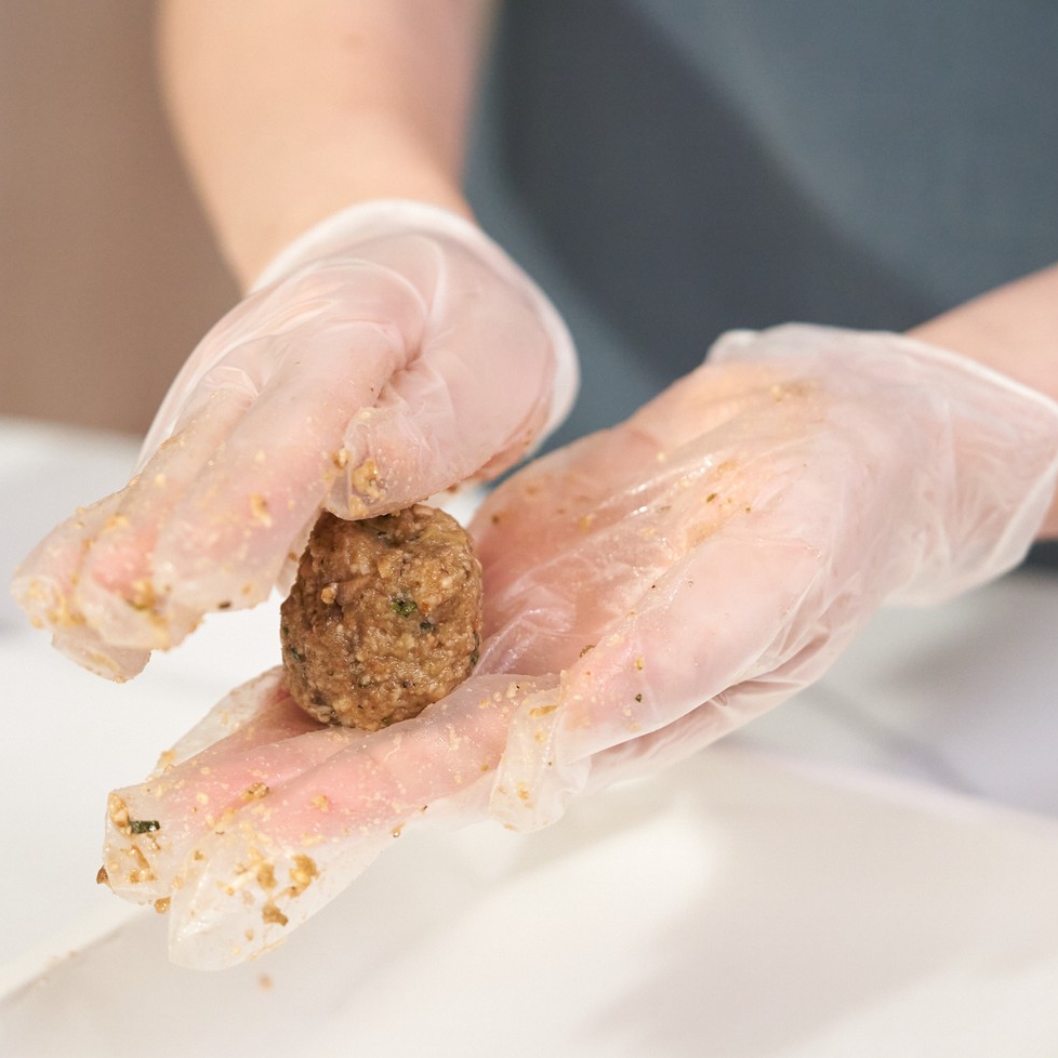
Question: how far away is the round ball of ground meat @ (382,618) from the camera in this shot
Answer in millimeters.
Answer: 415 millimeters, roughly.

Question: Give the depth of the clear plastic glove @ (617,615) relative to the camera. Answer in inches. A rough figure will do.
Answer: About 18 inches from the camera.

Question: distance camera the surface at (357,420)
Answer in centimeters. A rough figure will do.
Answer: 40 centimeters, roughly.

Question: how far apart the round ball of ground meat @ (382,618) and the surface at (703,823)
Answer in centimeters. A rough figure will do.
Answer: Roughly 11 centimeters in a straight line.

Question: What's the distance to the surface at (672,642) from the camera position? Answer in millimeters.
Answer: It's 406 millimeters away.

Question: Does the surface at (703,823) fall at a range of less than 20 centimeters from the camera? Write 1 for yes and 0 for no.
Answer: 0

